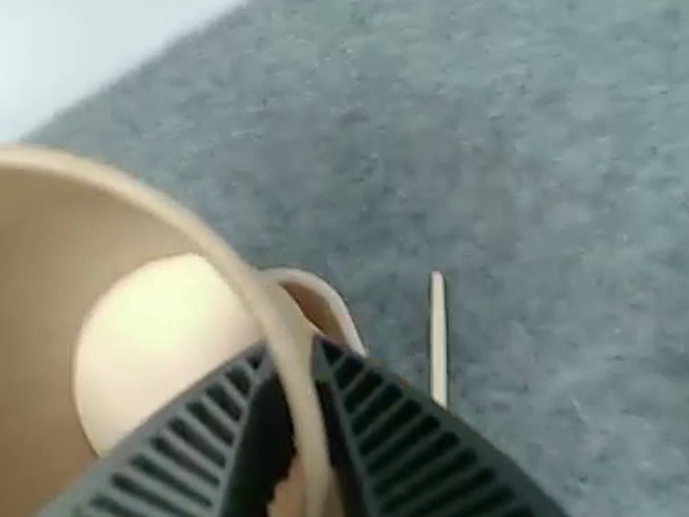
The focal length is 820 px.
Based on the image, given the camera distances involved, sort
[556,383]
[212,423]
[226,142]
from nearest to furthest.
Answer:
[212,423] < [556,383] < [226,142]

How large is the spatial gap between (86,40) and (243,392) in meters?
0.36

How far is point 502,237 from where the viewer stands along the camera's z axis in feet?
1.19

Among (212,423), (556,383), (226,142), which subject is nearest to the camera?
(212,423)

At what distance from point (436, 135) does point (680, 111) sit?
0.368 feet

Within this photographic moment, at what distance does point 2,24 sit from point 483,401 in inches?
11.35

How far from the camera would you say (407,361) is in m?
0.35

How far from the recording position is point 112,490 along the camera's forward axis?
96mm

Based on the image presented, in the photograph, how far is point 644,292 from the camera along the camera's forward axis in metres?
0.34

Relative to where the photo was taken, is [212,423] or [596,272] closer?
[212,423]

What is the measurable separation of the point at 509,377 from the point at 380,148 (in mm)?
126

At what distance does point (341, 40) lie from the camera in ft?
1.39

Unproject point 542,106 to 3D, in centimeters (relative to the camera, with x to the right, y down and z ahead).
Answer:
(9.4, -7.2, 38.8)

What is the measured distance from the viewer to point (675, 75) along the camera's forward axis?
1.258ft

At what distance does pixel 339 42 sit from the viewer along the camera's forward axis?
42.3 cm

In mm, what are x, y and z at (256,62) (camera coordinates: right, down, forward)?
(-45, -101, 427)

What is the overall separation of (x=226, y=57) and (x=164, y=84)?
0.115ft

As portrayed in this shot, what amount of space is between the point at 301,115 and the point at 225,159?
0.143 ft

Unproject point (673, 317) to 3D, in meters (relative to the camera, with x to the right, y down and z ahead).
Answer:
(0.136, 0.024, 0.336)

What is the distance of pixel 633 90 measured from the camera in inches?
15.11

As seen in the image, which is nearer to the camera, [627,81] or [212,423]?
[212,423]

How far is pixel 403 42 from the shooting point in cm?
41.7
